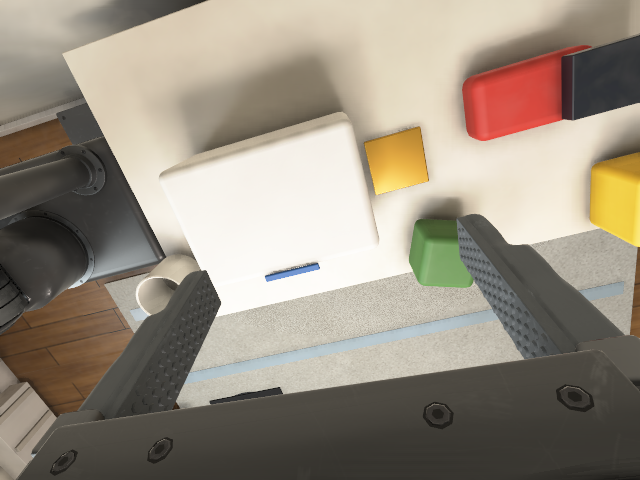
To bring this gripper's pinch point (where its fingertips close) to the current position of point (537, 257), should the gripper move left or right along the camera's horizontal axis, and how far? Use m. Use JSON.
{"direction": "right", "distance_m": 0.062}

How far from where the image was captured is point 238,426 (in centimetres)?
6.4

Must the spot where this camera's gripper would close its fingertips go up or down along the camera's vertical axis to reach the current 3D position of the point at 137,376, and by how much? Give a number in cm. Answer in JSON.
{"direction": "down", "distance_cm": 3.1}

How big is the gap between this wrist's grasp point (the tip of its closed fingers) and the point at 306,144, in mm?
294

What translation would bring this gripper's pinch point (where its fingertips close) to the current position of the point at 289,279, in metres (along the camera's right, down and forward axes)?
(-0.062, 0.065, 0.503)

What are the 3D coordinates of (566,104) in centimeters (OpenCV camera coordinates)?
(32.6, -17.9, 45.7)

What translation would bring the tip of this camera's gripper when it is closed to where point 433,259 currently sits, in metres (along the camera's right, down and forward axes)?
(0.171, 0.020, 0.379)

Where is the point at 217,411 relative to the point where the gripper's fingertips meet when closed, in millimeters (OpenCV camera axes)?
(-25, 23, -86)

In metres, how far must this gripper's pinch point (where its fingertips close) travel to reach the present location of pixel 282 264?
0.338

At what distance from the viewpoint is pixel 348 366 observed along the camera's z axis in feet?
5.994

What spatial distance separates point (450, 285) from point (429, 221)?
0.110 metres

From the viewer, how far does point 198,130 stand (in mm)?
550

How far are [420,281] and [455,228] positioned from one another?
10.2 centimetres

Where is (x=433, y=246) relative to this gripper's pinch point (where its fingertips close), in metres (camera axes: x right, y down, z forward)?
(0.168, -0.001, 0.370)

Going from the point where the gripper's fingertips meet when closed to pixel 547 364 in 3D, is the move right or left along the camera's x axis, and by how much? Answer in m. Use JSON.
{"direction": "right", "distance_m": 0.035}

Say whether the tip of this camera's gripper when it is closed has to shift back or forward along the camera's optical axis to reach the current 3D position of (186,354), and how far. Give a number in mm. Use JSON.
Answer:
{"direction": "back", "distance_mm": 24}

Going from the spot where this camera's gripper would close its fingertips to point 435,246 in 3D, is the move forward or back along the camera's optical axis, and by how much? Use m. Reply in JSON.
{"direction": "forward", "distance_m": 0.370}

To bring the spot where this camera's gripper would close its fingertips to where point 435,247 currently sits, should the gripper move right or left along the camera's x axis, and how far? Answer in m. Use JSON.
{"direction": "right", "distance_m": 0.171}

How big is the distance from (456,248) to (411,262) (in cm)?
9.4

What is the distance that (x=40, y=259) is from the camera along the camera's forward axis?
598 millimetres
